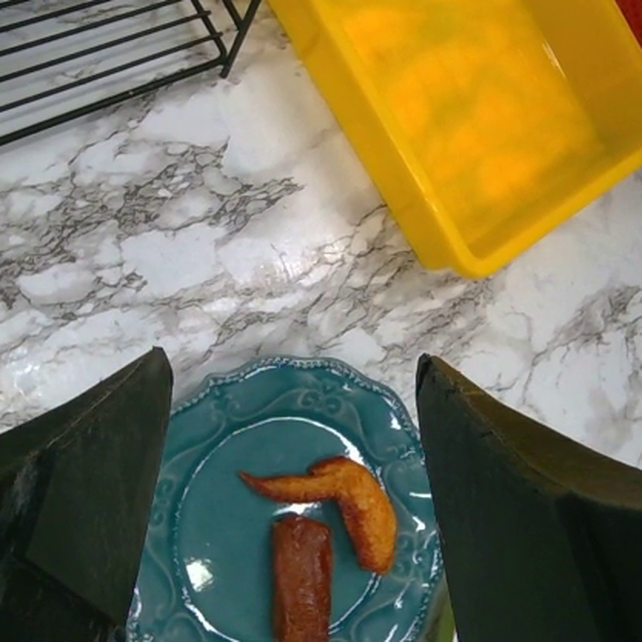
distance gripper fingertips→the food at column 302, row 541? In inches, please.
9.1 in

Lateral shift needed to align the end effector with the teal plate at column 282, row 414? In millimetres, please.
12 mm left

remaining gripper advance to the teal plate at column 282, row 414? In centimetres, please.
9.8 cm

